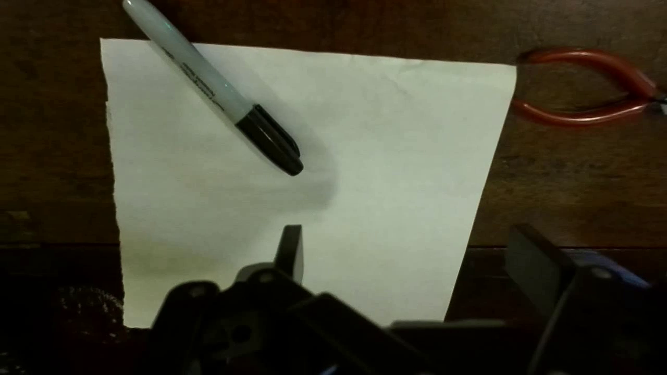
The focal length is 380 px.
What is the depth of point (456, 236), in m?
0.297
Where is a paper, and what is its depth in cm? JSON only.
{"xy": [380, 172], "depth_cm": 27.0}
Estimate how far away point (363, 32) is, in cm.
22.1
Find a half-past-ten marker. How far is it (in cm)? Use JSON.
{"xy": [208, 78], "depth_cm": 22.7}
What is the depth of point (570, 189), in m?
0.274
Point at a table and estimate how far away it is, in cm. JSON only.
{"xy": [573, 182], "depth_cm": 27.1}
